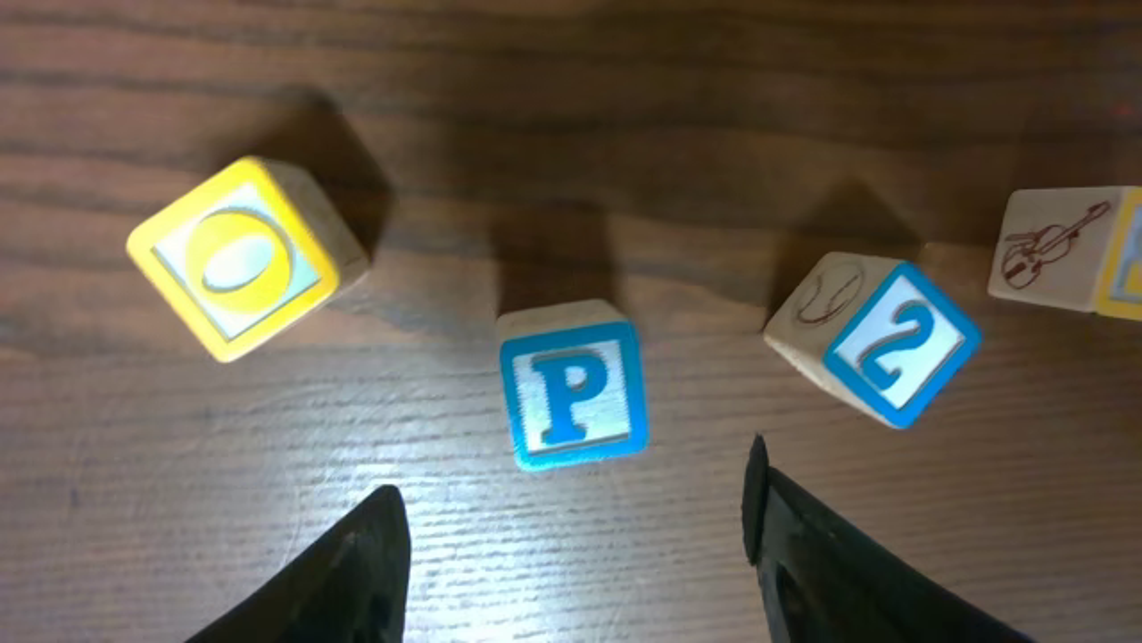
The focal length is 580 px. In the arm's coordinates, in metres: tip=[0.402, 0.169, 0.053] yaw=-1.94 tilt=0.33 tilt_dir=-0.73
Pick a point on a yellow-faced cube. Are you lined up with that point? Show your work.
Yellow-faced cube: pixel (247, 252)
Where the gripper would land: (548, 462)
Gap right in the image ≈ -0.058 m
Gap up in the image ≈ 0.045 m
Image right, in the arm's axes = (cos(yaw), sin(yaw)) = (cos(-1.94), sin(-1.94)) = (-0.361, -0.933)
Image up, in the arm's axes = (-sin(yaw), cos(yaw)) = (0.933, -0.361)
Move = gap right × image right + gap up × image up = -0.058 × (-0.361, -0.933) + 0.045 × (0.933, -0.361) = (0.063, 0.038) m
Goal = tip + move = (0.402, 0.169) + (0.063, 0.038) = (0.465, 0.207) m
Distance to move = √(0.063² + 0.038²) = 0.074 m
Lined up (within 0.02 m)? 0.074 ≥ 0.02, so no
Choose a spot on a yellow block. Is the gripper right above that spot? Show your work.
Yellow block: pixel (1119, 279)
Where the gripper would land: (548, 462)
Gap right in the image ≈ 0.133 m
Gap up in the image ≈ 0.039 m
Image right, in the arm's axes = (cos(yaw), sin(yaw)) = (cos(-1.94), sin(-1.94)) = (-0.361, -0.933)
Image up, in the arm's axes = (-sin(yaw), cos(yaw)) = (0.933, -0.361)
Move = gap right × image right + gap up × image up = 0.133 × (-0.361, -0.933) + 0.039 × (0.933, -0.361) = (-0.012, -0.138) m
Goal = tip + move = (0.402, 0.169) + (-0.012, -0.138) = (0.390, 0.031) m
Distance to move = √((-0.012)² + (-0.138)²) = 0.139 m
Lined up (within 0.02 m)? 0.139 ≥ 0.02, so no
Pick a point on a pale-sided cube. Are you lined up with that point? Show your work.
Pale-sided cube: pixel (869, 331)
Where the gripper would land: (548, 462)
Gap right in the image ≈ 0.072 m
Gap up in the image ≈ 0.028 m
Image right, in the arm's axes = (cos(yaw), sin(yaw)) = (cos(-1.94), sin(-1.94)) = (-0.361, -0.933)
Image up, in the arm's axes = (-sin(yaw), cos(yaw)) = (0.933, -0.361)
Move = gap right × image right + gap up × image up = 0.072 × (-0.361, -0.933) + 0.028 × (0.933, -0.361) = (0.000, -0.077) m
Goal = tip + move = (0.402, 0.169) + (0.000, -0.077) = (0.402, 0.092) m
Distance to move = √(0.000² + (-0.077)²) = 0.077 m
Lined up (within 0.02 m)? 0.077 ≥ 0.02, so no
